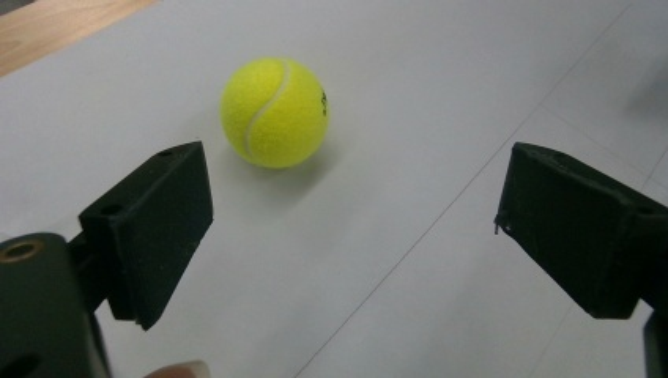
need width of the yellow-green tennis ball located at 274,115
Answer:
6.0 centimetres
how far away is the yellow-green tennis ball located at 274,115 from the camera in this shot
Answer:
18.1 centimetres
